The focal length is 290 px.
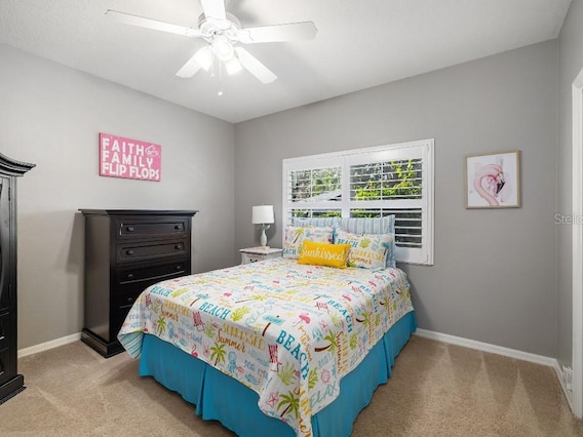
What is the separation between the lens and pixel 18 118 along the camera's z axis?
251 cm

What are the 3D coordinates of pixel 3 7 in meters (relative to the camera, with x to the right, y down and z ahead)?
(-2.00, -1.46, 2.00)

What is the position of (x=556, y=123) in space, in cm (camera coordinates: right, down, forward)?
(214, -77, 242)

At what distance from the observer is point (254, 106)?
389 cm

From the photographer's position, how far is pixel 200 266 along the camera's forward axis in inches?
161

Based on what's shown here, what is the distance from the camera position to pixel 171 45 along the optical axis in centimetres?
246

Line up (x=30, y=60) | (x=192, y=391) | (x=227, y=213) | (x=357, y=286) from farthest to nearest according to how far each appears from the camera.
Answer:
(x=227, y=213)
(x=30, y=60)
(x=357, y=286)
(x=192, y=391)

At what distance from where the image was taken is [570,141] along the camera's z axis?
81.1 inches

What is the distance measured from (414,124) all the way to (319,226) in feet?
4.81

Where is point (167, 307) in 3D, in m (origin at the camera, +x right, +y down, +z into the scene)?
(-0.83, 0.59, 1.95)

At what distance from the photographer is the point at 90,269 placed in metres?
2.86

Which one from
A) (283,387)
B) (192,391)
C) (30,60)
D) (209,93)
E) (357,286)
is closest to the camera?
(283,387)

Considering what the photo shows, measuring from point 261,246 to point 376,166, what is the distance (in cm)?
191

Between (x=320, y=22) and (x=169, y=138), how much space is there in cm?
236

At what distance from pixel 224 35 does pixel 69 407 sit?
104 inches

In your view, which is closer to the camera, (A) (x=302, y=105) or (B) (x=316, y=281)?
(B) (x=316, y=281)

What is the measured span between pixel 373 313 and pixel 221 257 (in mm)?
2855

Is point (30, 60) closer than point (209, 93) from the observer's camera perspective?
Yes

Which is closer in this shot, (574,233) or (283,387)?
(283,387)

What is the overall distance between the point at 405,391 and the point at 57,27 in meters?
3.72

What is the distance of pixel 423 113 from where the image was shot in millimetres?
3010

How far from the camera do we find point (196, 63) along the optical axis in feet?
7.19

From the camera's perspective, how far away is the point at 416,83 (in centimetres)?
305
